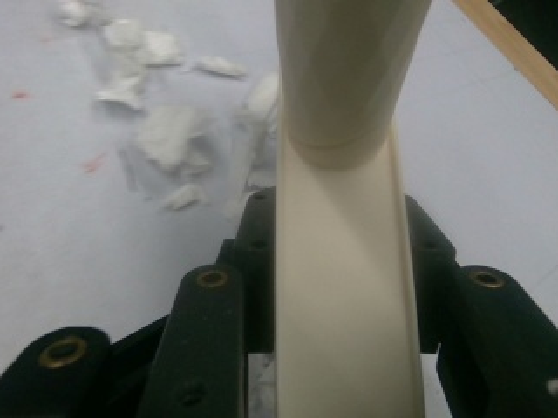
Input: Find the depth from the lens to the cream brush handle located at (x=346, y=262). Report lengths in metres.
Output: around 0.078 m
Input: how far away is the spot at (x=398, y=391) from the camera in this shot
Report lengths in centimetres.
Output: around 6.4 cm
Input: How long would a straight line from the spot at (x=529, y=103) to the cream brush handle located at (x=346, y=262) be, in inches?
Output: around 10.2 in
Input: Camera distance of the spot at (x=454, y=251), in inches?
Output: around 3.2 in
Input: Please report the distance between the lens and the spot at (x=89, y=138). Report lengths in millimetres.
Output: around 157 mm
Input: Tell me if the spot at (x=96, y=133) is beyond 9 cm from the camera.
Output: yep
